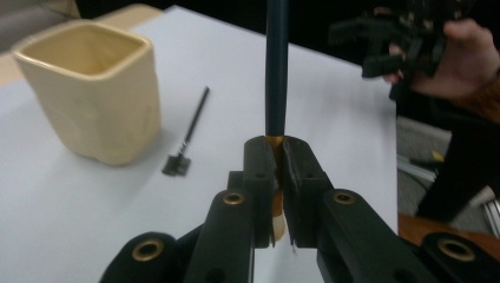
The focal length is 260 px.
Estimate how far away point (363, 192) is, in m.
0.30
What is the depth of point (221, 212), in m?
0.07
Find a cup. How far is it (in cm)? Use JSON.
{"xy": [85, 61], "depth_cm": 25.7}
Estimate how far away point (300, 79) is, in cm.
45.0
